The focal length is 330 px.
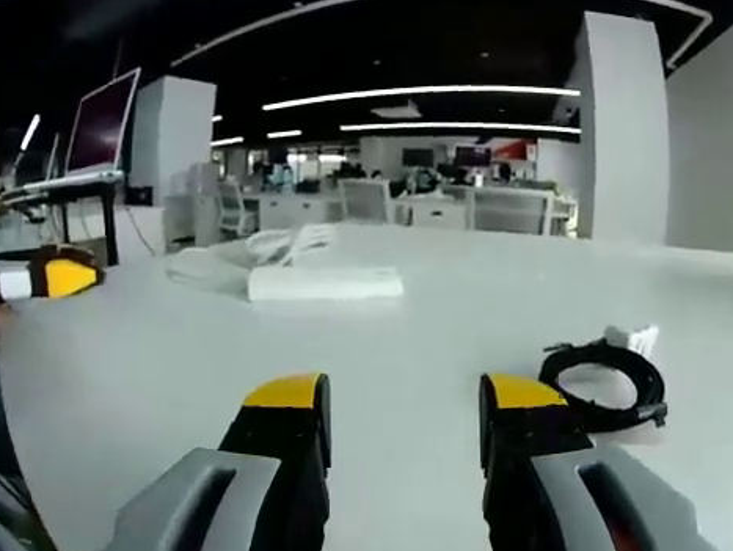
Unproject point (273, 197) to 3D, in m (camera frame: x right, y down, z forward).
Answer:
(-0.917, -0.742, 3.083)

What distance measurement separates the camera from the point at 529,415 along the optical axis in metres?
0.079

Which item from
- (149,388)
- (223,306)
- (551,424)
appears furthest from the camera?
(223,306)

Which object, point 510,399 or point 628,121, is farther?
point 628,121

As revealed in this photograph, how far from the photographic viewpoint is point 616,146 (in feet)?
6.189

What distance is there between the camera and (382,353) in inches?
10.46

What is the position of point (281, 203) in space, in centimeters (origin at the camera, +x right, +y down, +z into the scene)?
(-82.3, -67.2, 305.2)

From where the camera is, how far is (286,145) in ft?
16.635

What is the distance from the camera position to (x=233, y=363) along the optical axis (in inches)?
9.34

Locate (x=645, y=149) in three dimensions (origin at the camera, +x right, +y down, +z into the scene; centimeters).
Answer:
(219.8, -93.2, 177.7)

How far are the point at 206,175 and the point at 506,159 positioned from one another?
170.98 inches

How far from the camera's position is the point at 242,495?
5.0 cm

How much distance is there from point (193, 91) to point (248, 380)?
202.56 inches

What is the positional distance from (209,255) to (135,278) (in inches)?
7.34

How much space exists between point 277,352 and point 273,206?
3.043 m

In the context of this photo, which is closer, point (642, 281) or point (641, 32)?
point (642, 281)

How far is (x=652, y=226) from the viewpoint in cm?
188.2

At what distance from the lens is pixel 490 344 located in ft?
0.904

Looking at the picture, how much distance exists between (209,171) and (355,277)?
12.695 feet

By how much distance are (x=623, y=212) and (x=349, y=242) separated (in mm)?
2379

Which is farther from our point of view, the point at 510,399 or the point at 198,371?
the point at 198,371

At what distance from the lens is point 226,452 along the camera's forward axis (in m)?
0.060

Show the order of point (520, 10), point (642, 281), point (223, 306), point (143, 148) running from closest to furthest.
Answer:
point (223, 306), point (642, 281), point (520, 10), point (143, 148)
